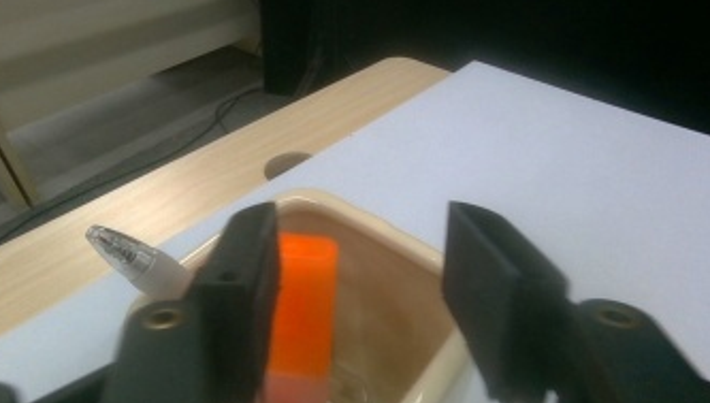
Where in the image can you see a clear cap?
(126, 252)

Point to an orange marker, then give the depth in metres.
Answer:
[303,308], 0.113 metres

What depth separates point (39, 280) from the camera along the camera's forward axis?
28.4cm

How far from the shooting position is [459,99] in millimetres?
442

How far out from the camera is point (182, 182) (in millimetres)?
368

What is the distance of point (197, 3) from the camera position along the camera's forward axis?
1.458 m

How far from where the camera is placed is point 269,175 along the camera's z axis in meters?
0.379

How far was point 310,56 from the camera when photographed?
1496mm

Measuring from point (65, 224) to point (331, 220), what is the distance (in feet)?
0.870

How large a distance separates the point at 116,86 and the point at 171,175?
1.180 metres

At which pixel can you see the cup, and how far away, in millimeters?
[350,210], 154 millimeters

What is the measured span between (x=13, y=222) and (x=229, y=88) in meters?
0.950

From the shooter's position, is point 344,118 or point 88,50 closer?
point 344,118

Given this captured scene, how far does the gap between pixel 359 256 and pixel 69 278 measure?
22.9 centimetres

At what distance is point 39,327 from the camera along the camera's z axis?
23.3 centimetres

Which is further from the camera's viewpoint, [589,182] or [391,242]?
[589,182]

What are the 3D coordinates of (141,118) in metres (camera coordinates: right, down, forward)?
(-0.800, -0.312, 1.680)

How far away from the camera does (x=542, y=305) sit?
0.237 feet

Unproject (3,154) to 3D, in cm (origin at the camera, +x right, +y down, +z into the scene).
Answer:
(-94.8, -12.7, 117.0)
